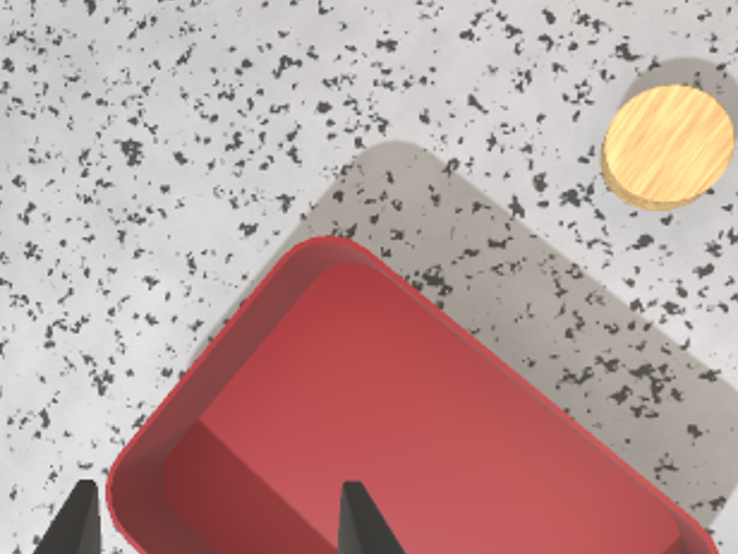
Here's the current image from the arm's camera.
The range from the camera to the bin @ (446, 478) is 17.4 inches.
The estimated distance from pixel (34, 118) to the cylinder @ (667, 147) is 12.7 inches.
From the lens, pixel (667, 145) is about 16.9 inches away.
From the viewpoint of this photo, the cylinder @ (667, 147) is 16.9 inches away.
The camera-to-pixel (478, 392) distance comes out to 17.5 inches.
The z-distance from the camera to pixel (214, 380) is 17.1 inches.
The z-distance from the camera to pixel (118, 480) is 15.8 inches.
